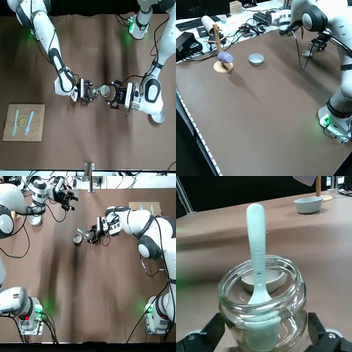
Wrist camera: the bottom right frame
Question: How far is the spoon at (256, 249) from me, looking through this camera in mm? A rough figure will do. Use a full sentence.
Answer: Relative to the camera, the spoon at (256, 249) sits at a depth of 134 mm.

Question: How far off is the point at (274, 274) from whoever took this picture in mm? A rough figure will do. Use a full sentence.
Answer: The distance between the lens and the point at (274, 274) is 206 mm.

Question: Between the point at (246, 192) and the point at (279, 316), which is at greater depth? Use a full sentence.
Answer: Of the point at (246, 192) and the point at (279, 316), the one farther from the camera is the point at (246, 192).

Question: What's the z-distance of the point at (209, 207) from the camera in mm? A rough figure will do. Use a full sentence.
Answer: In this image, the depth of the point at (209, 207) is roughly 1190 mm.

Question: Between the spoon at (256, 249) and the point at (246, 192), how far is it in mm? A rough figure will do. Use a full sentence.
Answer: The real-world distance between the point at (246, 192) and the spoon at (256, 249) is approximately 1128 mm.

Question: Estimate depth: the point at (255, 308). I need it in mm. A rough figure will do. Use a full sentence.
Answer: The picture puts the point at (255, 308) at a depth of 105 mm.

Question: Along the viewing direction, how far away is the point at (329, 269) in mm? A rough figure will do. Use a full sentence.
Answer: The scene depth at the point at (329, 269) is 230 mm.

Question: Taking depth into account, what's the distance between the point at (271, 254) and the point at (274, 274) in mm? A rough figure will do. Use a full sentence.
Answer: Measured in 3D, the distance from the point at (271, 254) to the point at (274, 274) is 114 mm.

